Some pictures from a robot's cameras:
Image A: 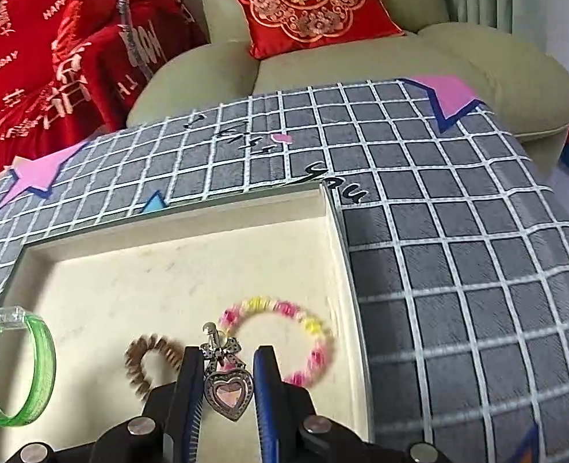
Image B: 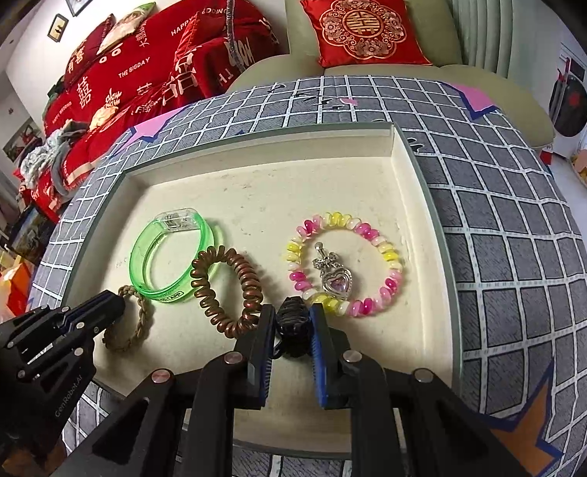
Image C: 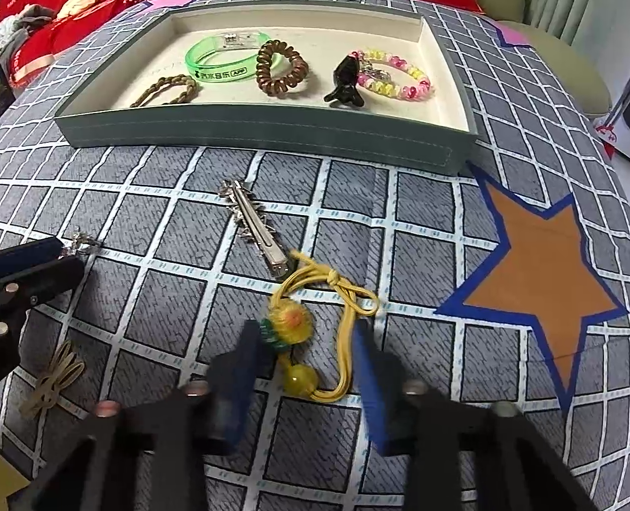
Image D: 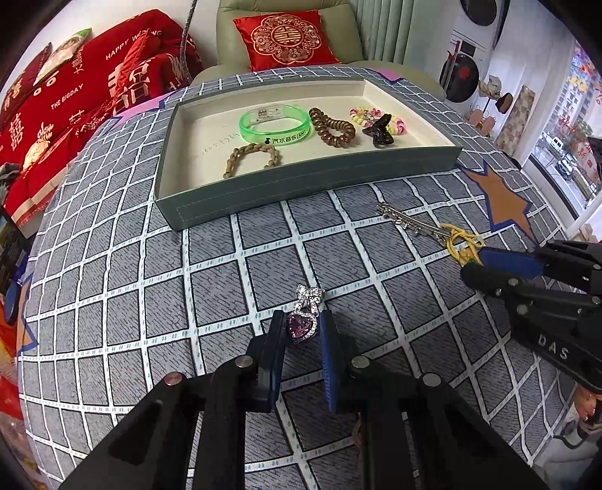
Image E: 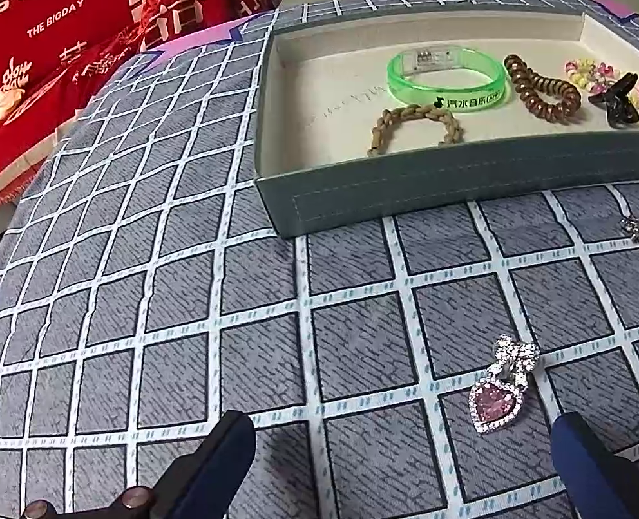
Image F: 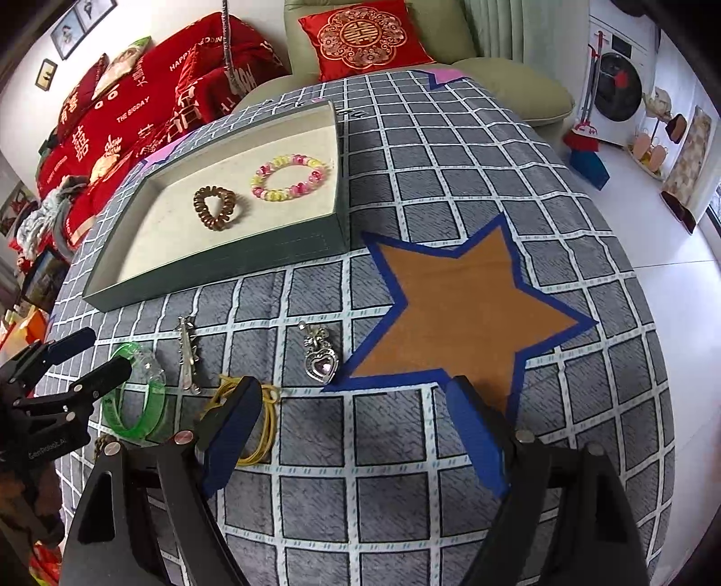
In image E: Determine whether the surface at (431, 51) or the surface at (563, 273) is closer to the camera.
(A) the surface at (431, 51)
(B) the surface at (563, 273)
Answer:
(B) the surface at (563, 273)
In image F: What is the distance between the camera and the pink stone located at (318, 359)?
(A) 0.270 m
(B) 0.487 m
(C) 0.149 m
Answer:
(C) 0.149 m
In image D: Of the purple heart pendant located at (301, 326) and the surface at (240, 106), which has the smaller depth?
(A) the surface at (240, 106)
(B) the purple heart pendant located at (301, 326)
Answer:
(B) the purple heart pendant located at (301, 326)
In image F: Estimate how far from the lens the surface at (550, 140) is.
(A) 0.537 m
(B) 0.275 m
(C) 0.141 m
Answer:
(A) 0.537 m
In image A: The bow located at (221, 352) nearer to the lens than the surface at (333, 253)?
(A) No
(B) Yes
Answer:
(B) Yes
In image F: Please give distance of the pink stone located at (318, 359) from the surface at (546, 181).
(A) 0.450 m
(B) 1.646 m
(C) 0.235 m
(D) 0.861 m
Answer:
(C) 0.235 m
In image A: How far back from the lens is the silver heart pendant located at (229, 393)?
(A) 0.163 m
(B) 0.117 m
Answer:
(B) 0.117 m
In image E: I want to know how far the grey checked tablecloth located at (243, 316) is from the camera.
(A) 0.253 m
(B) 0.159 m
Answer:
(B) 0.159 m
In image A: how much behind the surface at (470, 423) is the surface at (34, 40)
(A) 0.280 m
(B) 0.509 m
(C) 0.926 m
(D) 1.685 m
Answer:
(C) 0.926 m
